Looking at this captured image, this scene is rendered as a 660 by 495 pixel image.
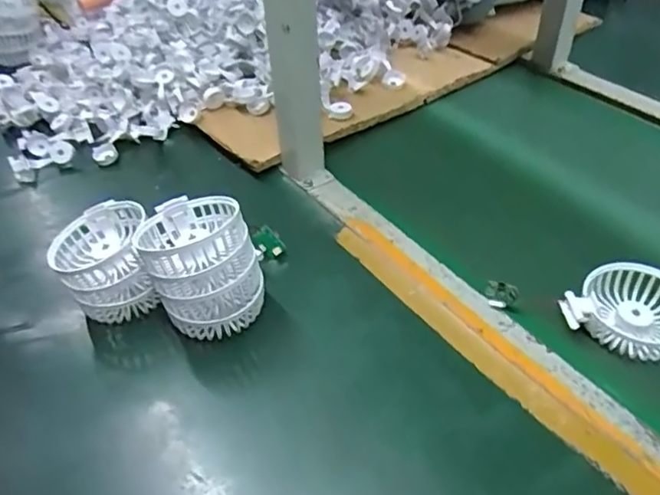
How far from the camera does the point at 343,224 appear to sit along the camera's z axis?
61.0cm

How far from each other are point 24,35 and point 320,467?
0.807m

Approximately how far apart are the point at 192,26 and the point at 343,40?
0.218 metres

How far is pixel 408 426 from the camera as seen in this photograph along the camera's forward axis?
16.84 inches

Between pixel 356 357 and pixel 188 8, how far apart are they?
567 millimetres

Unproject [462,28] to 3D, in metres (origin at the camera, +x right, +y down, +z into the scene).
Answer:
(0.210, -0.346, 0.898)

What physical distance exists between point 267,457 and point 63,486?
0.149 metres

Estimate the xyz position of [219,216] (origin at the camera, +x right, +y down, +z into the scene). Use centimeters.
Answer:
(-10.0, -2.8, 51.5)

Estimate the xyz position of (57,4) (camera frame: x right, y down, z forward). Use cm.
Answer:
(-44.0, -39.2, 91.6)

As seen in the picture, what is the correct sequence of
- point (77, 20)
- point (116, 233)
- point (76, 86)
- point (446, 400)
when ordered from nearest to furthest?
point (446, 400)
point (116, 233)
point (76, 86)
point (77, 20)

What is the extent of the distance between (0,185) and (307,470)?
518 millimetres

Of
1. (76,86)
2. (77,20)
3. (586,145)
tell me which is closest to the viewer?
(586,145)

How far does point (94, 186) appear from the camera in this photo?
687mm

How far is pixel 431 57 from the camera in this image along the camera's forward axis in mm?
854

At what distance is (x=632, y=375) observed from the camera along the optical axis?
0.458 meters

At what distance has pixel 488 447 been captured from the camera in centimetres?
41.3

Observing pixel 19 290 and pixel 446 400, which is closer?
pixel 446 400

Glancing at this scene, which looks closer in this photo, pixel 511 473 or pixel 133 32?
pixel 511 473

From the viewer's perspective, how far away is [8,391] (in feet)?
1.593

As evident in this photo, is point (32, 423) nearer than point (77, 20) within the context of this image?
Yes

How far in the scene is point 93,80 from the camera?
777mm

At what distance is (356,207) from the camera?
24.20 inches

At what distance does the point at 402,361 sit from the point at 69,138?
1.706ft
